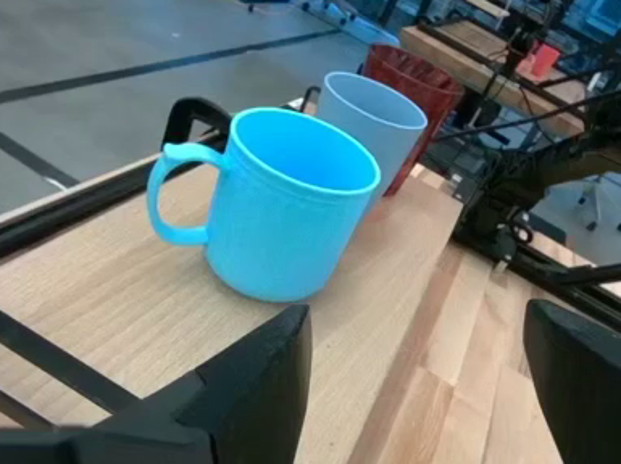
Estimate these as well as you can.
In the horizontal range covered by the cup and the handle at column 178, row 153, is the handle at the left or right end?
[A] left
[B] right
[A] left
After turning the picture upside down, would the light-blue mug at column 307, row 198 end up nearer the top edge than the cup?
[A] yes
[B] no
[A] yes
If you scatter-plot the objects' pixel coordinates on matplotlib's default y-up axes without inverting them, which of the cup or the light-blue mug is plotted higher?
[A] the light-blue mug
[B] the cup
[A] the light-blue mug
If the photo were flipped vertically, which side would the handle be on, right or left?
[A] right
[B] left
[B] left
